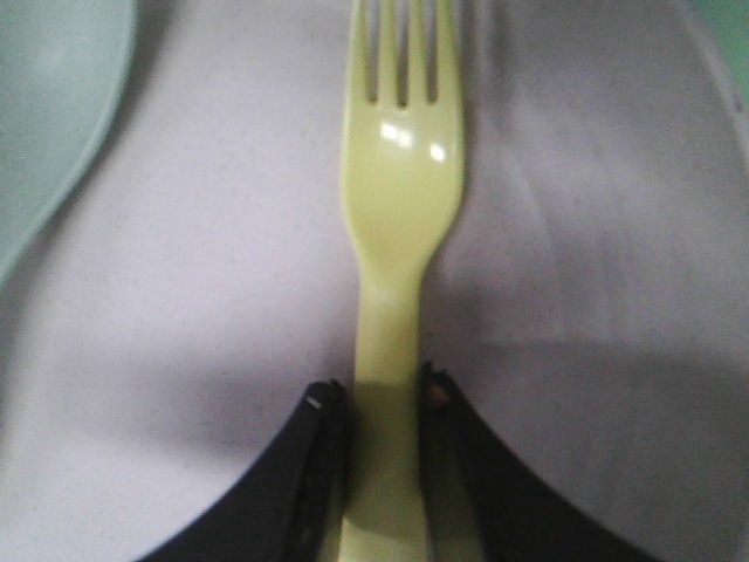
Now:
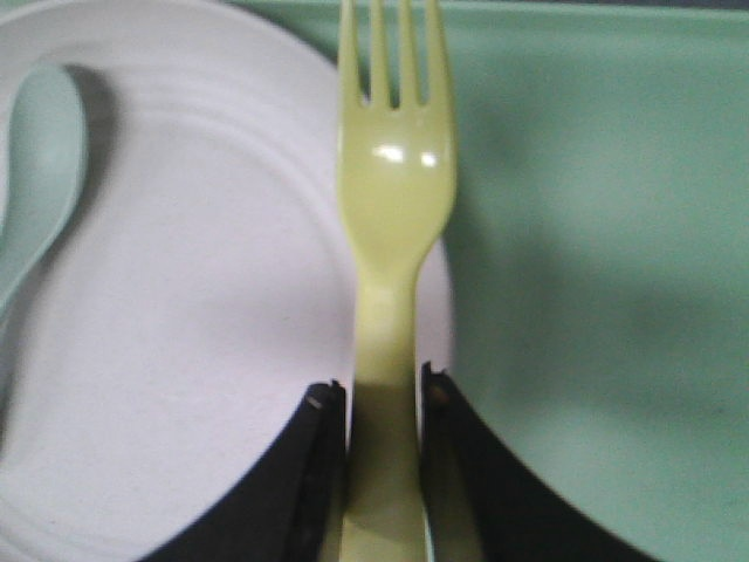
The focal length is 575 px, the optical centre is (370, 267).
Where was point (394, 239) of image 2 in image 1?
moved
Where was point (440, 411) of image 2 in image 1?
on the gripper
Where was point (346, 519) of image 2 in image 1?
moved
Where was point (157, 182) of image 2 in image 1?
[214, 74]
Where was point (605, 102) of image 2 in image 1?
out of view
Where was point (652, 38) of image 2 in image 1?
out of view
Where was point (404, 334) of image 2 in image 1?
moved
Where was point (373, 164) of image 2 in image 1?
moved
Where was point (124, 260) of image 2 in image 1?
[156, 210]
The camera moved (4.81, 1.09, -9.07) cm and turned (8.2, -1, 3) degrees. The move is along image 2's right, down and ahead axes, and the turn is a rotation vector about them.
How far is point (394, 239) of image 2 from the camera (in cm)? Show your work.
Same point in image 1: it moved, so can't triangulate
Estimated depth ≈ 12.1 cm
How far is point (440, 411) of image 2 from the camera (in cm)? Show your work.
Same point in image 1: it moves with the camera, so can't triangulate
Estimated depth ≈ 9.7 cm
